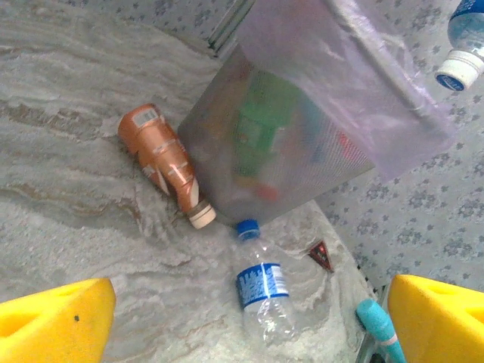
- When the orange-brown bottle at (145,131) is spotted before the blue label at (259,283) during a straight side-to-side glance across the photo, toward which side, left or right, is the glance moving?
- Right
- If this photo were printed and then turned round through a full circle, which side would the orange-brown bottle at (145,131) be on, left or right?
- Left
